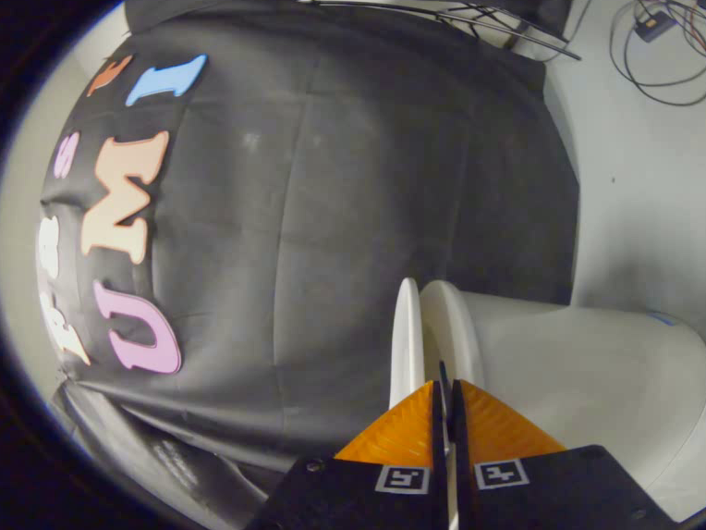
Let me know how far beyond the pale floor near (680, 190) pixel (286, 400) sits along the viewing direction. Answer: 45.1 cm
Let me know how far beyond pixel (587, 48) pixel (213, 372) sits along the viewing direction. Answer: 36.3 cm
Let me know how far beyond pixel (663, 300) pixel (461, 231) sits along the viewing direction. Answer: 27.1 cm
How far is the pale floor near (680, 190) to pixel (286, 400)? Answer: 86.4 cm
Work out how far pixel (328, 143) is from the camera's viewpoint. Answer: 48.9 cm
